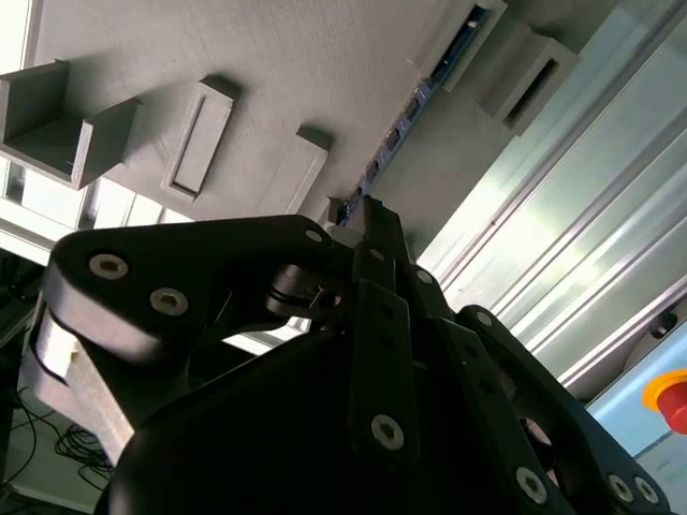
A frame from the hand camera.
Point (353,52) has a depth from the camera of 18.2 centimeters.
The estimated distance from point (48,205) to point (579,158) is 28.4 centimeters.
The range offset of point (57,437) beyond point (172,113) is 134.3 centimeters.
The camera sees point (48,205) at a depth of 23.6 centimeters.
Between point (579,158) and point (538,441), the one more in the foreground is point (538,441).
The estimated depth of point (364,283) from the camera is 9.9 centimeters.
